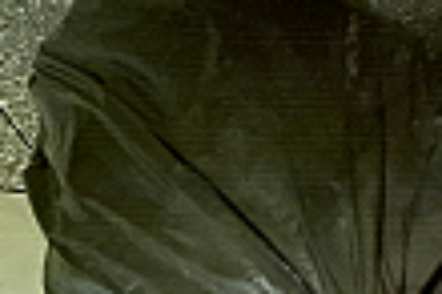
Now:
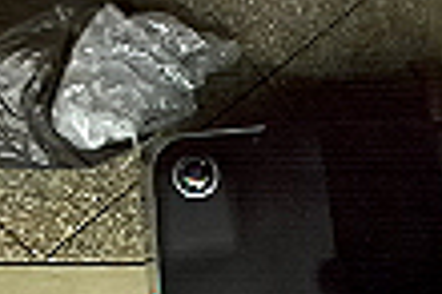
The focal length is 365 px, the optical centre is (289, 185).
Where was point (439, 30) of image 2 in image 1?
out of view
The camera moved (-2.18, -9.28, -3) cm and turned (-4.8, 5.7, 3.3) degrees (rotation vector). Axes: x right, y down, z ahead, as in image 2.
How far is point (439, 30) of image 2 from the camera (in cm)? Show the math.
Same point in image 1: out of view, so can't triangulate
Depth by eye ≈ 92.0 cm
